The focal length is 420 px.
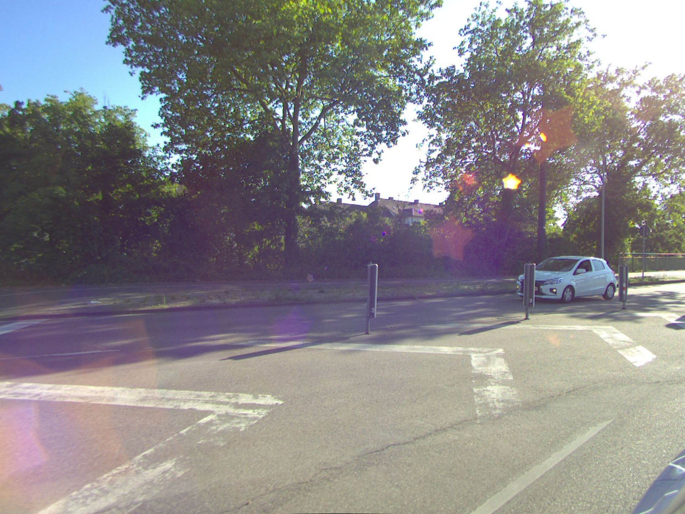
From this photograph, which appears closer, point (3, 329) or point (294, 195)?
point (3, 329)

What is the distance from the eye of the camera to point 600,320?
946 centimetres

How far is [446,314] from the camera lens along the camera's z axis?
10.4m

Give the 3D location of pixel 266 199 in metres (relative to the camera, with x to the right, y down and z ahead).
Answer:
(-3.59, -2.63, 20.04)

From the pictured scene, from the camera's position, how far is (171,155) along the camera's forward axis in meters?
20.0

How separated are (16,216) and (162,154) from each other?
6.22 m

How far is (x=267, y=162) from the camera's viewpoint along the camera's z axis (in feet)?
57.6

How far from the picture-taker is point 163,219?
1854 centimetres

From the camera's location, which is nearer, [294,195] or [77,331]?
[77,331]

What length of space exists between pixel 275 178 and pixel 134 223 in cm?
678

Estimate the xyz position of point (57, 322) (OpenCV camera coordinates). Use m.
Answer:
(-6.01, 1.33, 8.94)

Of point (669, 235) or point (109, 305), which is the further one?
point (669, 235)

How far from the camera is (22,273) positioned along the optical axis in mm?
15501

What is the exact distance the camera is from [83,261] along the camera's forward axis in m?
16.3

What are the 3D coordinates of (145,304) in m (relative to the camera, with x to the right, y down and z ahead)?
(-5.13, 1.19, 11.05)

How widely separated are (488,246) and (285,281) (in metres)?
12.8

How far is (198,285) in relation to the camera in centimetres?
1536

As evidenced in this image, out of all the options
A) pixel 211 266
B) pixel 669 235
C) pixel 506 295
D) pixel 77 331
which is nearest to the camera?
pixel 77 331

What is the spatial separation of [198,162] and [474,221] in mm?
16550

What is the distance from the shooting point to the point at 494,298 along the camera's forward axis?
14.1 metres

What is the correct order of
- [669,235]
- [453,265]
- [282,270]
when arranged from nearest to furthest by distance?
1. [282,270]
2. [453,265]
3. [669,235]

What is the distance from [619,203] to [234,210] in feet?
89.5

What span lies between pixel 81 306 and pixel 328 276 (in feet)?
35.6
